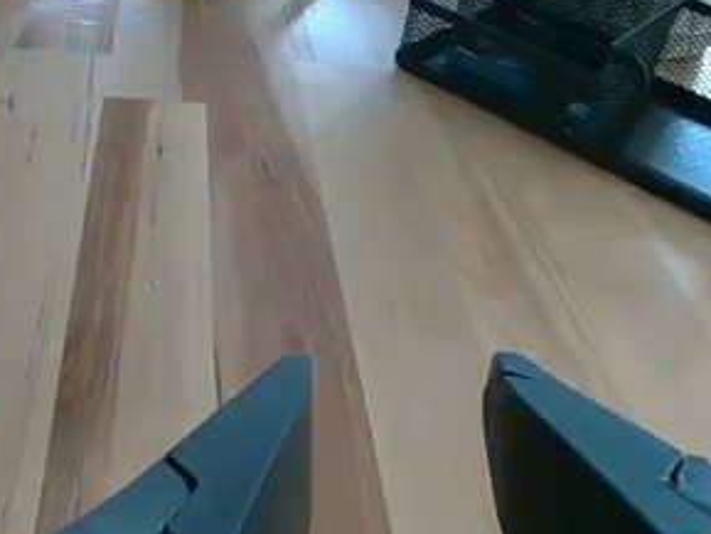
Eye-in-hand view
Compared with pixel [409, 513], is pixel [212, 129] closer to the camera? Nope
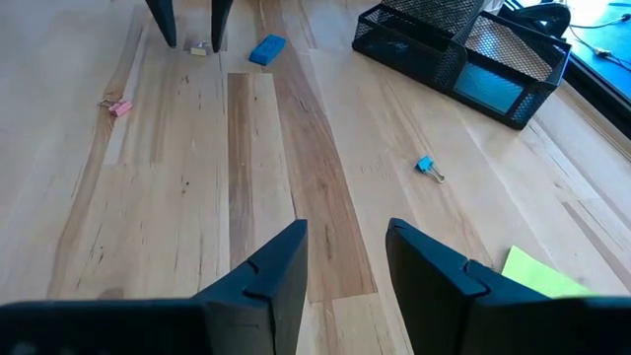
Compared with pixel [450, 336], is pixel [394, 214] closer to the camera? Nope
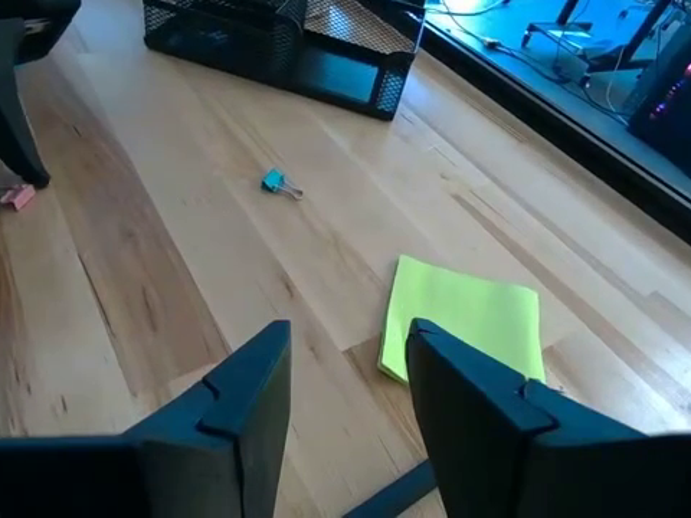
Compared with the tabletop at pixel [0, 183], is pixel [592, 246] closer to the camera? Nope
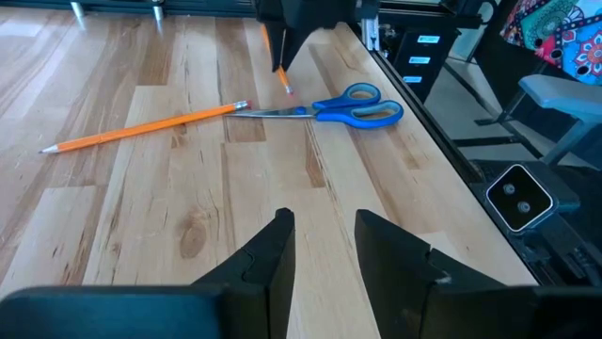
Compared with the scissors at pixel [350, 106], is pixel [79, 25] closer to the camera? Nope
